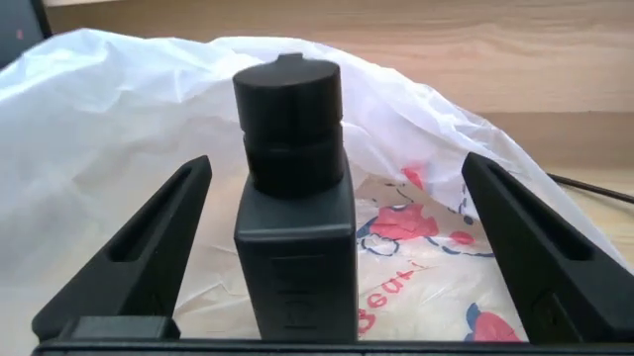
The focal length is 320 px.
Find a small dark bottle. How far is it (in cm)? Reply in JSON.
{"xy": [295, 243], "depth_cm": 8.6}
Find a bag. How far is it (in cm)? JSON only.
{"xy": [117, 102], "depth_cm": 14.0}
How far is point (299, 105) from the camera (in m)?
0.081
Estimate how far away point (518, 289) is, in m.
0.090
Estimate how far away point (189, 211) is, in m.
0.100
